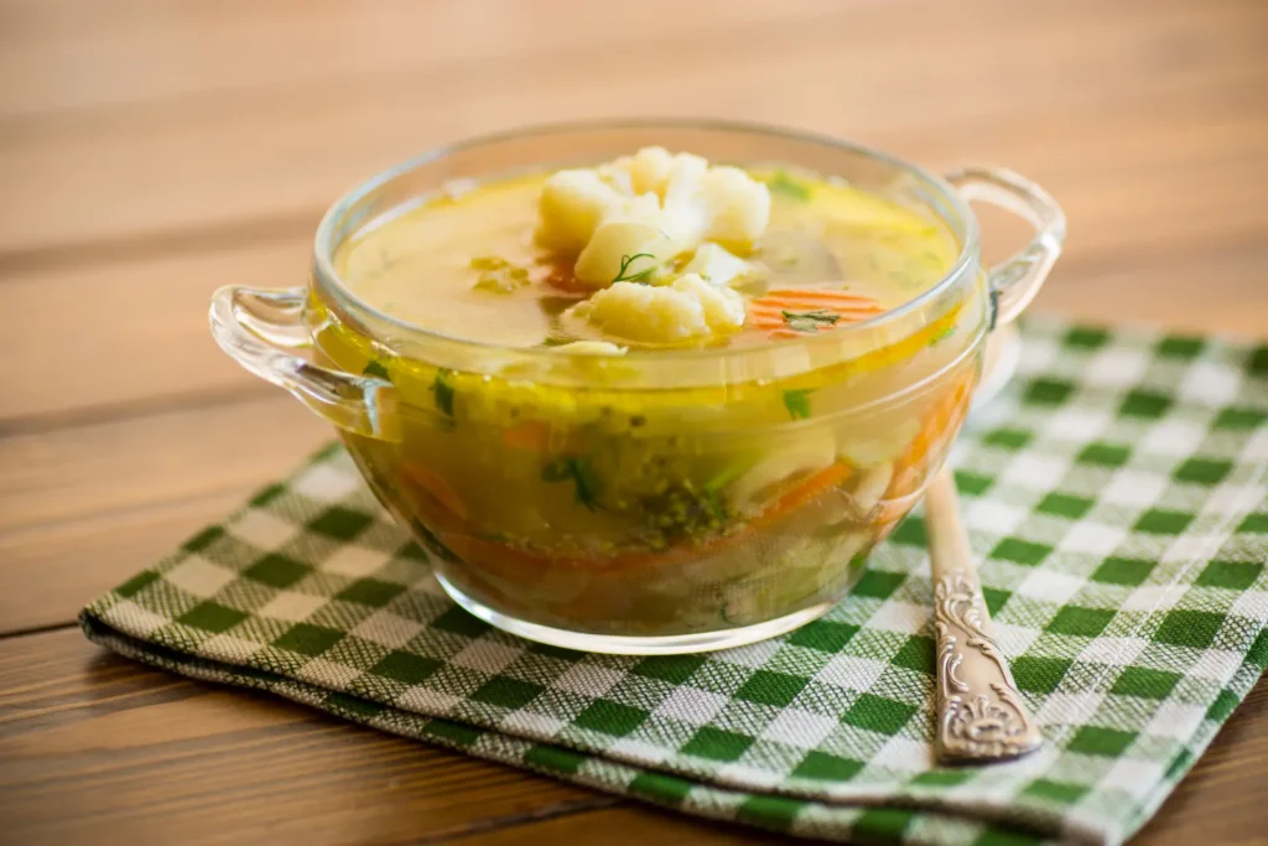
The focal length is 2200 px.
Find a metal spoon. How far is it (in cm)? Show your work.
Pixel: (967, 649)
Endpoints: (935, 477), (991, 761)
Span in the image = sqrt((991 - 935)**2 + (761 - 477)**2) = 289 px
True span ~ 5.6 cm
Distance = focal length * true span / span in the image = 2200 * 5.6 / 289 = 42.6 cm
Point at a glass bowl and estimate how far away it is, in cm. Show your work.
Pixel: (648, 431)
Endpoints: (249, 368), (971, 393)
Span in the image = sqrt((971 - 249)**2 + (393 - 368)**2) = 722 px
True span ~ 13.9 cm
Distance = focal length * true span / span in the image = 2200 * 13.9 / 722 = 42.4 cm
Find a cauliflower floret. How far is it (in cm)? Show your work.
Pixel: (647, 211)
Endpoints: (538, 226), (769, 196)
Span in the image = sqrt((769 - 538)**2 + (226 - 196)**2) = 233 px
True span ~ 4.8 cm
Distance = focal length * true span / span in the image = 2200 * 4.8 / 233 = 45.3 cm
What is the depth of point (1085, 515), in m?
0.489
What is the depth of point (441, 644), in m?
0.447
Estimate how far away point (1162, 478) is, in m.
0.502
